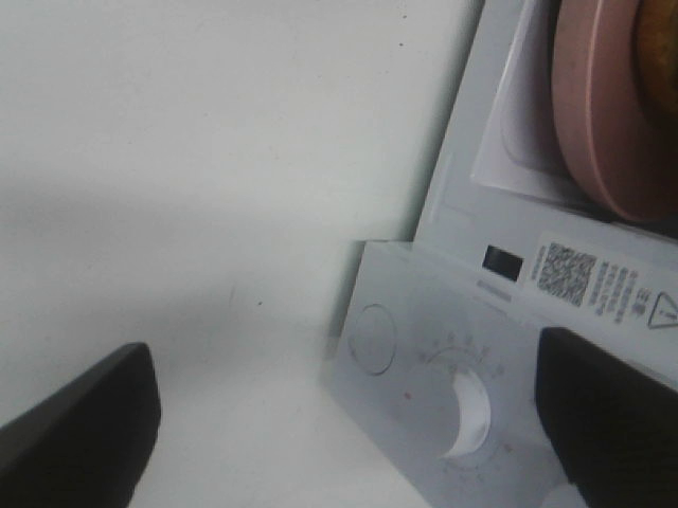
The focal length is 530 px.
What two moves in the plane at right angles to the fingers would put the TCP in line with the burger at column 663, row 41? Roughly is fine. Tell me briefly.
7 in right and 3 in up.
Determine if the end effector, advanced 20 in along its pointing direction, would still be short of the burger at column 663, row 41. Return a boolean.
False
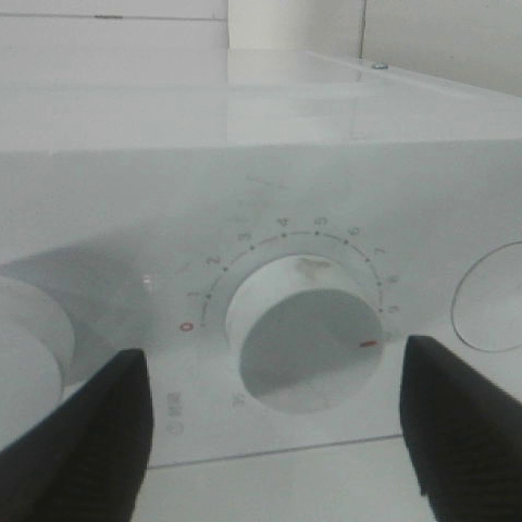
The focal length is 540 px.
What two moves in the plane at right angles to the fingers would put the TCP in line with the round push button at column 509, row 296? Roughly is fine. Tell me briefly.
3 in right and 0 in up.
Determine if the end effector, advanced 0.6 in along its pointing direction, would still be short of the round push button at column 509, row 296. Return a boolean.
True
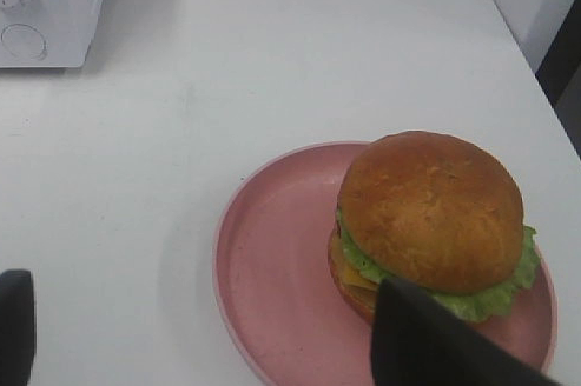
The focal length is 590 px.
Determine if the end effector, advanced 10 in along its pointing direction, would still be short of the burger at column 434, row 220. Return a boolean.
False
